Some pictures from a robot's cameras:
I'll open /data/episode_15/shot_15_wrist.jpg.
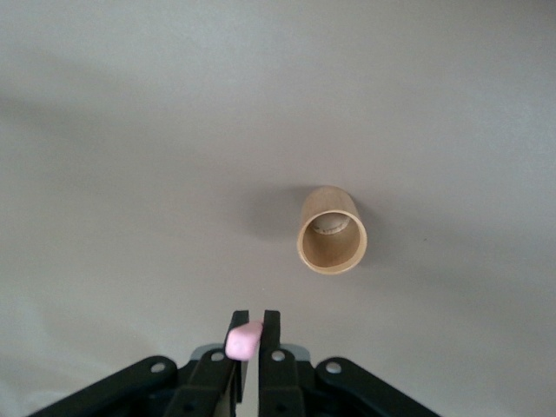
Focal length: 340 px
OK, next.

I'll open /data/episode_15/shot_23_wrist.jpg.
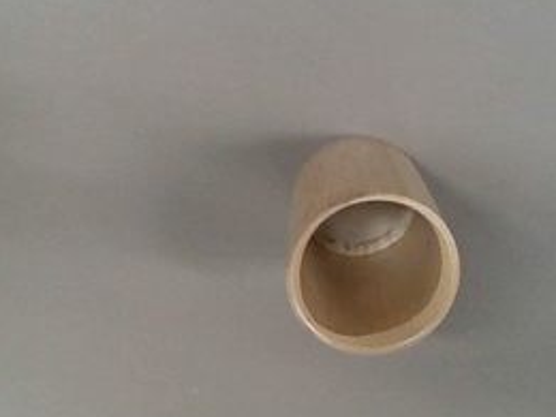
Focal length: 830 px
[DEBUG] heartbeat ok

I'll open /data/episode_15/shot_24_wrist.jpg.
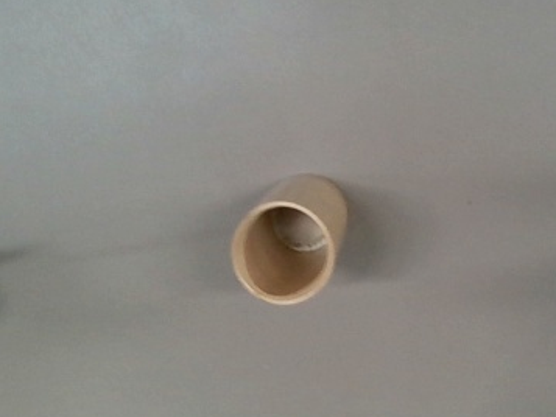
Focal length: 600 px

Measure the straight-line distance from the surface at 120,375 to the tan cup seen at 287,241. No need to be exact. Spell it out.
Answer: twenty-six centimetres
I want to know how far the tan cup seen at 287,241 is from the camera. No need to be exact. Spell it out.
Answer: fifty-six centimetres
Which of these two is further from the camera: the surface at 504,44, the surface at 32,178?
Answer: the surface at 32,178
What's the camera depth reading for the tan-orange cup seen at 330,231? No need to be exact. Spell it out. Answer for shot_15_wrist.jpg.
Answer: forty-nine centimetres
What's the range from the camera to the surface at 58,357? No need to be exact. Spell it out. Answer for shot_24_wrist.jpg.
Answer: sixty-eight centimetres
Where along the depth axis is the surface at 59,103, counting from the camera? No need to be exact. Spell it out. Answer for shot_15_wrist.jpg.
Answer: fifty centimetres
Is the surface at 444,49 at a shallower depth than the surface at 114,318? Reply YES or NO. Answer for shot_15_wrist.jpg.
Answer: YES
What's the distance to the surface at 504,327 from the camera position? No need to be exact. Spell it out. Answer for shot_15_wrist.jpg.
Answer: fifty-four centimetres
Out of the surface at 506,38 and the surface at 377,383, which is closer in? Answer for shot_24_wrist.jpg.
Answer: the surface at 506,38
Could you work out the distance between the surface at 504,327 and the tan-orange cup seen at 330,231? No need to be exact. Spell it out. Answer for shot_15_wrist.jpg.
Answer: thirty-three centimetres
